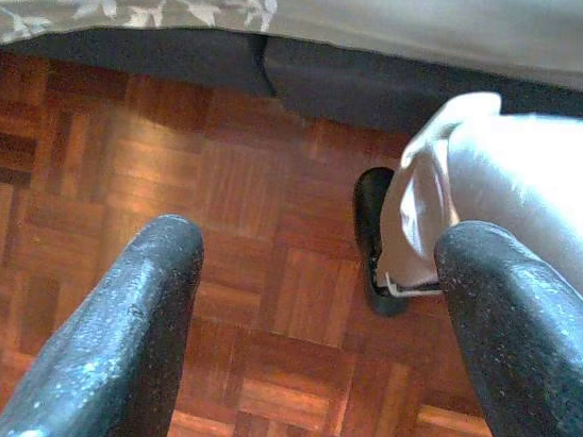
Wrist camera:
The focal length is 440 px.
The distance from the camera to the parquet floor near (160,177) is 25.9 in.
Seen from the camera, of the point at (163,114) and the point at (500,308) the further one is the point at (163,114).
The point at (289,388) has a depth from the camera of 26.1 in.
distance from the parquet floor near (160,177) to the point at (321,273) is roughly 11.4 in
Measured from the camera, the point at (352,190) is 24.9 in away.
